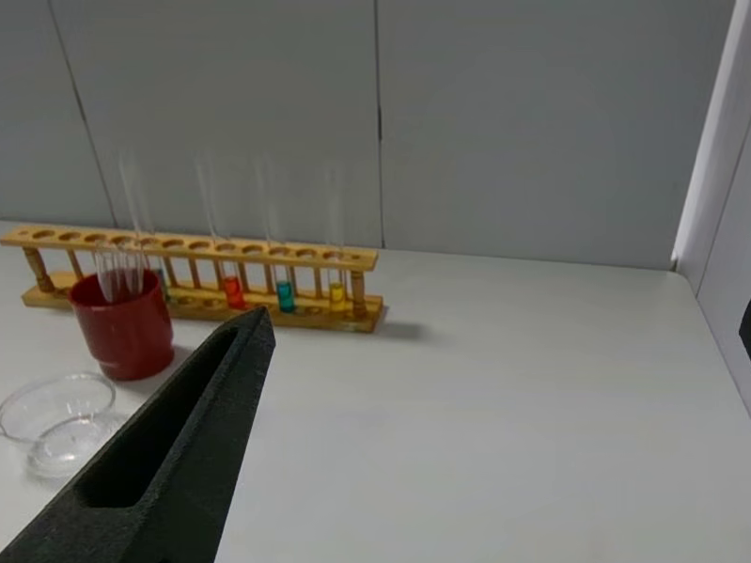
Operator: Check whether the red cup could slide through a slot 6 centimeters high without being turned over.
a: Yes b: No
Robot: b
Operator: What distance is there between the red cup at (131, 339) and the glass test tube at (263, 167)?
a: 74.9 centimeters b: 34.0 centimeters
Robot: b
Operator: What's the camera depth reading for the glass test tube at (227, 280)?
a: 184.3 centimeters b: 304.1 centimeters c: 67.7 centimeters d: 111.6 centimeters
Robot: c
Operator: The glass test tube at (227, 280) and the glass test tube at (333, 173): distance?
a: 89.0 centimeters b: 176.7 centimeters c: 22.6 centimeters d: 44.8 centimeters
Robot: c
